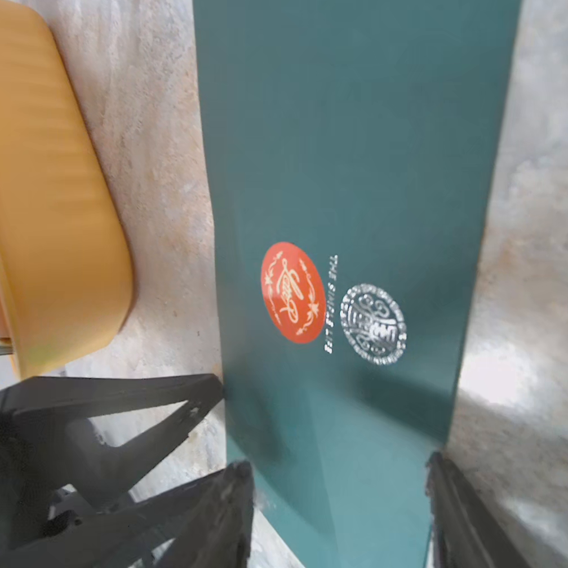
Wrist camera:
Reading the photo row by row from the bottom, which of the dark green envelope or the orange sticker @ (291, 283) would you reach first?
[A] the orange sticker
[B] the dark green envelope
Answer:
A
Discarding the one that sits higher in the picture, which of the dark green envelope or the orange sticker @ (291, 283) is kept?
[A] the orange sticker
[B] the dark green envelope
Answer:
A
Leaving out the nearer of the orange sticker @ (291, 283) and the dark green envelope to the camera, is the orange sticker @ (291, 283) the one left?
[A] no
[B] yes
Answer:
B
